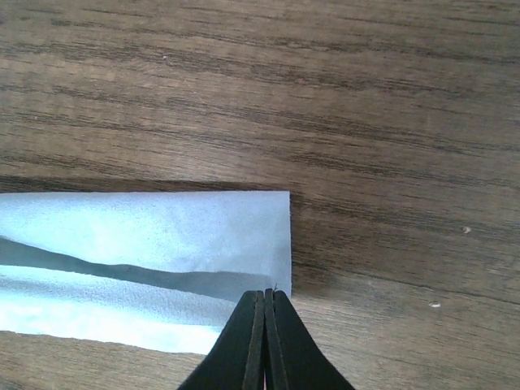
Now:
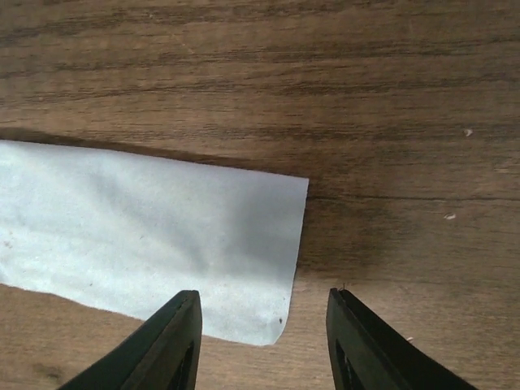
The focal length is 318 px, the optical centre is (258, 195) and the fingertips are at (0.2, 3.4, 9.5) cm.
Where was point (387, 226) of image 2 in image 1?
[373, 303]
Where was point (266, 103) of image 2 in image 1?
[271, 166]
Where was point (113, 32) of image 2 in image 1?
[122, 66]
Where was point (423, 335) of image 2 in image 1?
out of view
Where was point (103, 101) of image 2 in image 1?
[102, 132]
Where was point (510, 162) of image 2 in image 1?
[502, 265]
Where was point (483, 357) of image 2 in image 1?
out of view
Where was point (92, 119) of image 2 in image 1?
[87, 149]
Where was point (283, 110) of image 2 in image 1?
[287, 176]
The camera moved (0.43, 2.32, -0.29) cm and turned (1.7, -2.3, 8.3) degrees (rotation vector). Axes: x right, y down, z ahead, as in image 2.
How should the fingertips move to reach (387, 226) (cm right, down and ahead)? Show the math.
In image 1: (373, 303)
Lens distortion: small
Without the rotation = (373, 303) rotated by (-1.7, 2.3, -8.3) degrees = (404, 296)
Disparity in y = 296 - 226 = 70 px
Pixels from centre = 296 - 195 = 101 px
Depth = (focal length * move down - pixels from centre * move ahead) / disparity = (318 * 2.32 - 101 * (-0.29)) / 70 = (737.76 - (-29.29)) / 70 = 767.05 / 70 = 11.0 cm
Right of the camera = (x - centre x) * depth / focal length = (387 - 258) * 11.0 / 318 = 4.5 cm
Down from the camera = (y - centre y) * depth / focal length = (226 - 195) * 11.0 / 318 = 1.1 cm
From the fingertips = (right, down, depth) - fingertips = (4.5, 1.1, 11.0) - (0.2, 3.4, 9.5) = (4.3, -2.3, 1.5) cm
Between the fingers? no
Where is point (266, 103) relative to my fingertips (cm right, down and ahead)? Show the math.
In image 1: (271, 166)
Lens distortion: small
Without the rotation = (271, 166) rotated by (-1.7, 2.3, -8.3) degrees = (280, 173)
Disparity in y = 173 - 103 = 70 px
Pixels from centre = 173 - 195 = -22 px
Depth = (focal length * move down - pixels from centre * move ahead) / disparity = (318 * 2.32 - (-22) * (-0.29)) / 70 = (737.76 - 6.38) / 70 = 731.38 / 70 = 10.4 cm
Right of the camera = (x - centre x) * depth / focal length = (266 - 258) * 10.4 / 318 = 0.3 cm
Down from the camera = (y - centre y) * depth / focal length = (103 - 195) * 10.4 / 318 = -3.0 cm
From the fingertips = (right, down, depth) - fingertips = (0.3, -3.0, 10.4) - (0.2, 3.4, 9.5) = (0.1, -6.4, 0.9) cm
Between the fingers? no
